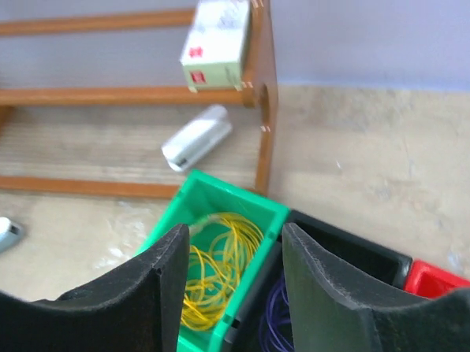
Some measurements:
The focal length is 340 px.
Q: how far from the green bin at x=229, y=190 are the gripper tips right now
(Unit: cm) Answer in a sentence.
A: It measures 22 centimeters.
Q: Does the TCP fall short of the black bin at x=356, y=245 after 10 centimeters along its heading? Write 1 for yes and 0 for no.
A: 0
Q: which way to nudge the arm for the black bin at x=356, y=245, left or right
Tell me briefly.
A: Should be right.
